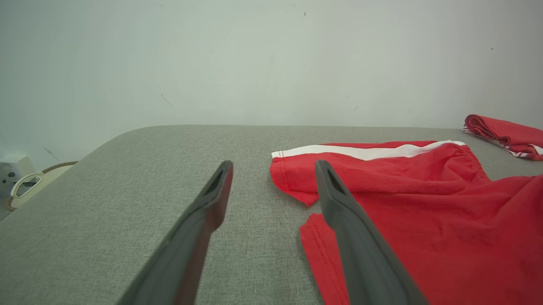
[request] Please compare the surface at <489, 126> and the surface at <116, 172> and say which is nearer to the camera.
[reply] surface at <116, 172>
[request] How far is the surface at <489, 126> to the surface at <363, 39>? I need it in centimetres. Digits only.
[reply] 35.3
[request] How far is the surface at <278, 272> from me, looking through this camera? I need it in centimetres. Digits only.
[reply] 17.8
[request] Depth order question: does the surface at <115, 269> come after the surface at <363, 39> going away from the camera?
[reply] no
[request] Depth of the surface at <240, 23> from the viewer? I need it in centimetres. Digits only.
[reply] 49.9
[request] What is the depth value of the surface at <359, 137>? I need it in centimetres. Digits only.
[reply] 40.6
